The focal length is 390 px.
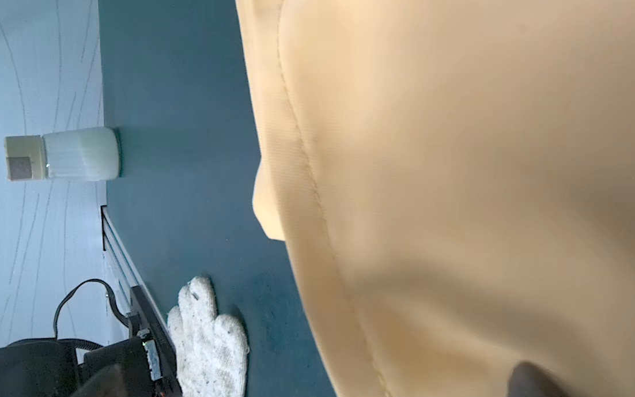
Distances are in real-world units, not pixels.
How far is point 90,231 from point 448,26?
2.181 ft

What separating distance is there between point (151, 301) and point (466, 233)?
1.341 feet

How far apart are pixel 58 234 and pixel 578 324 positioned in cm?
68.2

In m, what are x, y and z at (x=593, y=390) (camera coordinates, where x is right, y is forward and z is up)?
(0.058, 0.085, -0.037)

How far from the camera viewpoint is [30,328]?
2.028 ft

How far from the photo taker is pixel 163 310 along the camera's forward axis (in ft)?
1.291

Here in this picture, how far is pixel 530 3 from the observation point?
0.075m

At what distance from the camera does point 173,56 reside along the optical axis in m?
0.296

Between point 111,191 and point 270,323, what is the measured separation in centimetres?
45.2

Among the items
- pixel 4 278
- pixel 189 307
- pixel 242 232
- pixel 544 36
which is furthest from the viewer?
pixel 4 278

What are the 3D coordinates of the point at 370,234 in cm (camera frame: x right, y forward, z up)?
(1.7, 12.2, -1.0)

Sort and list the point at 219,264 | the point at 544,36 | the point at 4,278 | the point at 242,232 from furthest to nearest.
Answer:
the point at 4,278, the point at 219,264, the point at 242,232, the point at 544,36

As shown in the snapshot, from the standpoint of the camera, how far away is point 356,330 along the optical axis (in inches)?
5.12

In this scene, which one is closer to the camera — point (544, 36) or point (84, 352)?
point (544, 36)

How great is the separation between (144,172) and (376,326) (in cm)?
34.8

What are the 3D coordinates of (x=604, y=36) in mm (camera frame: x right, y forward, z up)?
(53, 70, 28)

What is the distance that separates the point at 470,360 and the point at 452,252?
0.027 meters

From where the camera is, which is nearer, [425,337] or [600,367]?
[600,367]

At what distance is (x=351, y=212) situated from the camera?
12.6 centimetres

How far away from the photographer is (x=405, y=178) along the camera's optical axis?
110 millimetres

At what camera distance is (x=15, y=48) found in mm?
494

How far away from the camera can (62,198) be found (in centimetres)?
58.0

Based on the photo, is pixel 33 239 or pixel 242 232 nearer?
pixel 242 232
